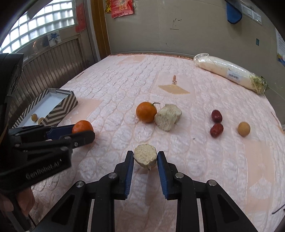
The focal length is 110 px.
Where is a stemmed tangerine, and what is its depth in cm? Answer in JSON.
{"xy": [145, 112], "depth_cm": 16.3}
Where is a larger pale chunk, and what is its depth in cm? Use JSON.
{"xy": [168, 117], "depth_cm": 14.9}
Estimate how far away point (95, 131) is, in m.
0.174
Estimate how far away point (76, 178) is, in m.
0.121
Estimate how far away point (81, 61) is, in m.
0.518
